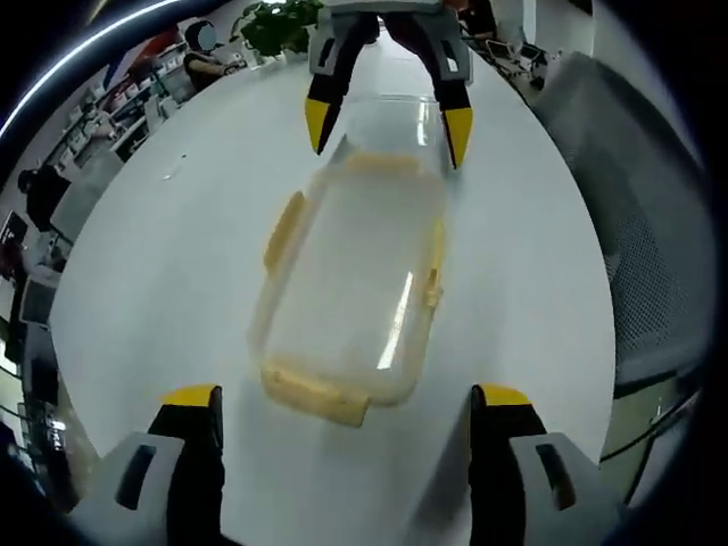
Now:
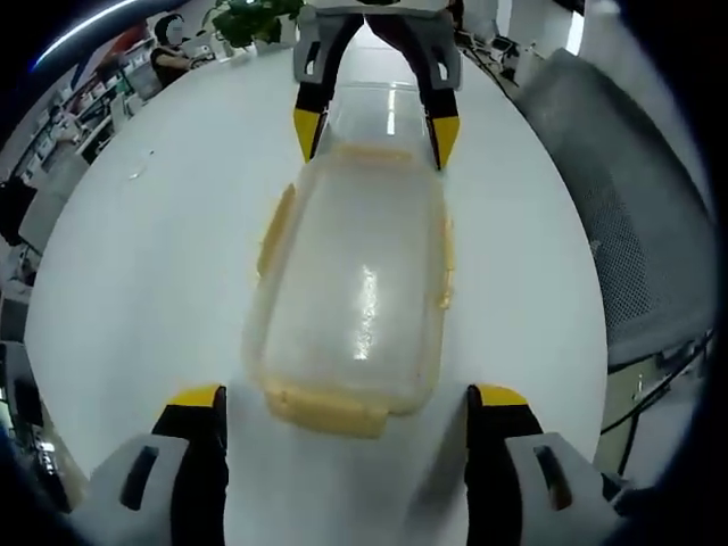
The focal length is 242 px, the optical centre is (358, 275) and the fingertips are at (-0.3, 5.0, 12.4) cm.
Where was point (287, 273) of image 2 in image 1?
[293, 273]
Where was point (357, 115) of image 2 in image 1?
[377, 125]
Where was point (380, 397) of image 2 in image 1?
[364, 385]
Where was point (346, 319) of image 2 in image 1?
[342, 314]
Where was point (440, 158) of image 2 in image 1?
[455, 157]
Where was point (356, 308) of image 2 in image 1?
[352, 304]
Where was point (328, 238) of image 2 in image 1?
[334, 241]
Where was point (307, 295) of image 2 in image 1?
[310, 291]
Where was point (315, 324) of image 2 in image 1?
[314, 318]
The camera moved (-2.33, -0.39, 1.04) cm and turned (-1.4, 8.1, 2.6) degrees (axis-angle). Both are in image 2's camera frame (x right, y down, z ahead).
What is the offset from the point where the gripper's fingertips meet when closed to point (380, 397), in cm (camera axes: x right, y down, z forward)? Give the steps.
Same point in image 1: (364, 385)
Lens distortion: small
With the camera's turn undone = (364, 385) rotated by (1.4, -8.1, -2.6) degrees = (335, 379)
Parallax in x = 335 − 380 = -45 px
Pixels from centre = 335 − 358 = -23 px
Depth = (focal length × move right − pixels from centre × move ahead) ÷ parallax = (242 × (-2.33) − (-23) × 1.04) ÷ (-45) = (-563.86 − (-23.92)) ÷ (-45) = -539.94 ÷ (-45) = 12.0 cm
Right of the camera ≈ 1.2 cm
Down from the camera ≈ 6.7 cm
Offset = (right, down, depth) − fingertips = (1.2, 6.7, 12.0) − (-0.3, 5.0, 12.4) = (1.5, 1.7, -0.4) cm
Would the fingertips close on that exact spot? maybe
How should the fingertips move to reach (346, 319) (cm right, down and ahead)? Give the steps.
Same point in image 1: (342, 314)
Lens distortion: small
With the camera's turn undone = (342, 314) rotated by (1.4, -8.1, -2.6) degrees = (309, 310)
Parallax in x = 309 − 346 = -37 px
Pixels from centre = 309 − 358 = -49 px
Depth = (focal length × move right − pixels from centre × move ahead) ÷ parallax = (242 × (-2.33) − (-49) × 1.04) ÷ (-37) = (-563.86 − (-50.96)) ÷ (-37) = -512.9 ÷ (-37) = 13.9 cm
Right of the camera = (x − centre x) × depth ÷ focal length = (346 − 358) × 13.9 ÷ 242 = -0.7 cm
Down from the camera = (y − centre y) × depth ÷ focal length = (319 − 275) × 13.9 ÷ 242 = 2.5 cm
Offset = (right, down, depth) − fingertips = (-0.7, 2.5, 13.9) − (-0.3, 5.0, 12.4) = (-0.4, -2.5, 1.5) cm
Would the fingertips close on that exact spot? no
